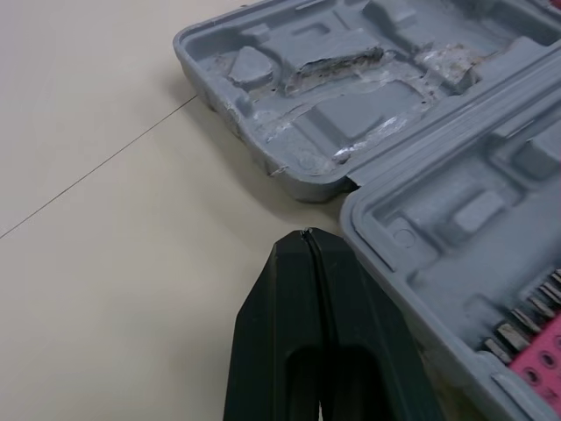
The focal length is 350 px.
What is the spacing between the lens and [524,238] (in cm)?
14.2

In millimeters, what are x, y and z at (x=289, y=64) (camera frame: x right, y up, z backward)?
(7, 77, -180)

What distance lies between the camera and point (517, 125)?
0.156 metres

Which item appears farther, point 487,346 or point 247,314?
point 487,346

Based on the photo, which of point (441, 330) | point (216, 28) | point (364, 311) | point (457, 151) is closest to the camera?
point (364, 311)

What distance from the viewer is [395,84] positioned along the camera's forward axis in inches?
7.48

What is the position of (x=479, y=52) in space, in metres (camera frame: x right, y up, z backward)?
(0.123, 0.096, -0.204)

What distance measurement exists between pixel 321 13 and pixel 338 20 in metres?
0.012

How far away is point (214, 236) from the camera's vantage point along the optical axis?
0.159 m

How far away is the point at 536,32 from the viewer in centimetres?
20.1

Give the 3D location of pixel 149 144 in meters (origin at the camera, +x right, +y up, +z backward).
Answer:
(-0.071, 0.037, -0.193)

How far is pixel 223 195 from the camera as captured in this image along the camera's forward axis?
17.2 centimetres

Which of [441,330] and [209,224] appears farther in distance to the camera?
[209,224]

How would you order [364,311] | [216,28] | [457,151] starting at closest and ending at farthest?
[364,311]
[457,151]
[216,28]

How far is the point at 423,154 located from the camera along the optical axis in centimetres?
14.1

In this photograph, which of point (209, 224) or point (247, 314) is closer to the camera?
point (247, 314)

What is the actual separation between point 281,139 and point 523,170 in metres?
0.115

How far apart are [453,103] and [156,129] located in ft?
0.521

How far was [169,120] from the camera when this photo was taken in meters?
0.203

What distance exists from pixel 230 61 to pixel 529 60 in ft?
0.521

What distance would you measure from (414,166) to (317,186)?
40 millimetres

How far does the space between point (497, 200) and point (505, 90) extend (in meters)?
0.058

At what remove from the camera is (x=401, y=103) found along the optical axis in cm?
18.2
